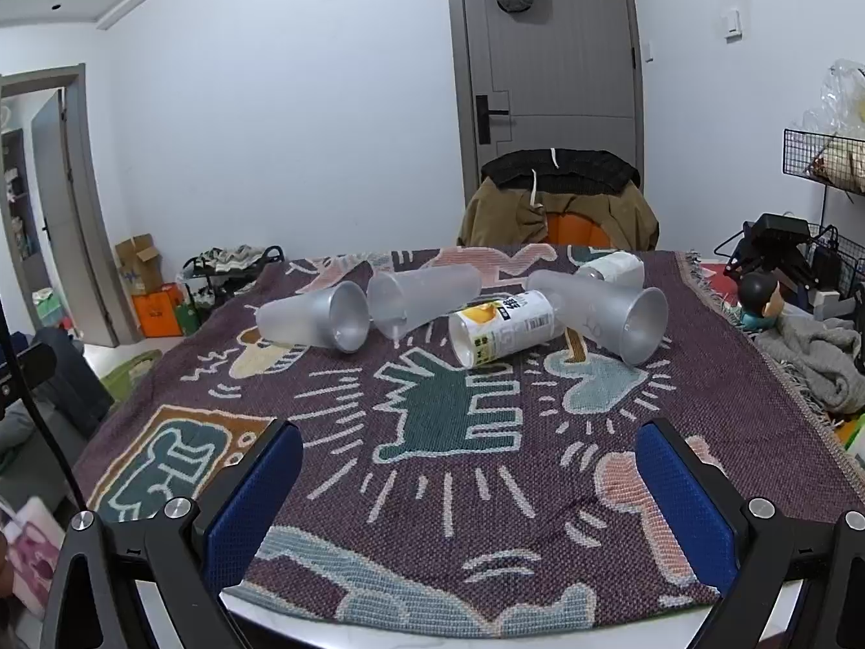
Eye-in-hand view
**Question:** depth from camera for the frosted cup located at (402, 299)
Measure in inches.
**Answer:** I'd say 18.7in.

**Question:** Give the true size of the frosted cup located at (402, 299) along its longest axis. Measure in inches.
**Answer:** Somewhere around 6.1in.

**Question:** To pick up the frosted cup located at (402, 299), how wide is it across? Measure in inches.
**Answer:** 2.8in or so.

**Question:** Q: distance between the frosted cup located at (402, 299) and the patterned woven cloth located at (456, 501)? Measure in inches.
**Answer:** 10.3in or so.

